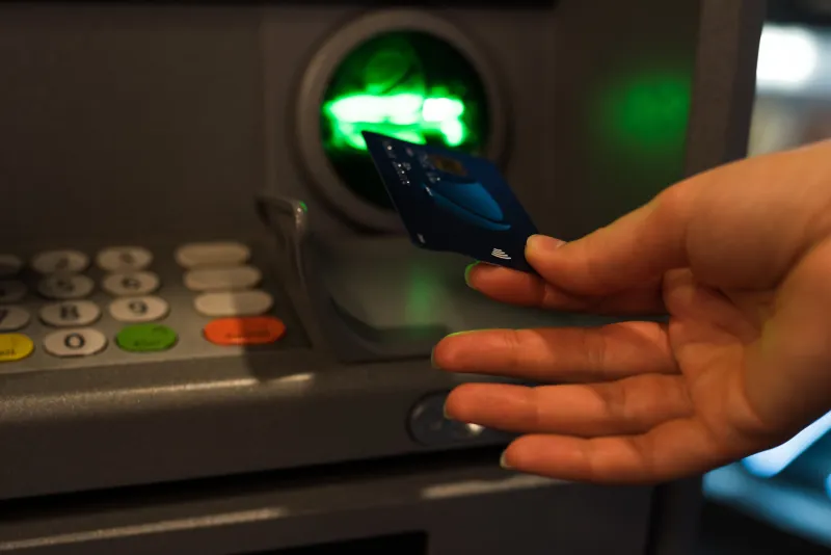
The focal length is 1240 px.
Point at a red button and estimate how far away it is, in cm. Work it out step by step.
Pixel: (245, 331)
Endpoints: (205, 333), (285, 328)
Apparent span = sqrt((285 - 205)^2 + (333 - 328)^2) = 80 px
True span: about 3.1 cm
Distance from the camera = focal length * true span / apparent span = 1240 * 3.1 / 80 = 48.0 cm
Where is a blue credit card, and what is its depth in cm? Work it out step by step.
Pixel: (453, 202)
Endpoints: (364, 137), (532, 268)
Apparent span = sqrt((532 - 364)^2 + (268 - 137)^2) = 213 px
True span: about 7.9 cm
Distance from the camera = focal length * true span / apparent span = 1240 * 7.9 / 213 = 46.0 cm
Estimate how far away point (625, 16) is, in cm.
54.6
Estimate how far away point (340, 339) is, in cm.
47.9
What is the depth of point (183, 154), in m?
0.583
